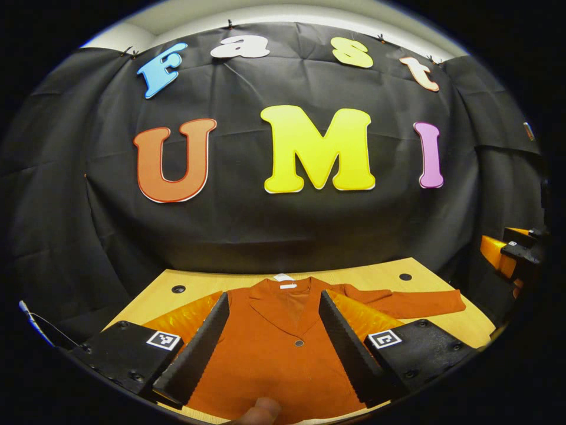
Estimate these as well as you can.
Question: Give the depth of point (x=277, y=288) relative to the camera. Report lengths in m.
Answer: 0.57

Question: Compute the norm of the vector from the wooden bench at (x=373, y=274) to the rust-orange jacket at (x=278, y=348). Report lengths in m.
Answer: 0.45

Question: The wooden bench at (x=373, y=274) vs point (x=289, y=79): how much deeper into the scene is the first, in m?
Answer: 0.12

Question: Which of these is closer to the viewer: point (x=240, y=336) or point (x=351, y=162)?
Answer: point (x=240, y=336)

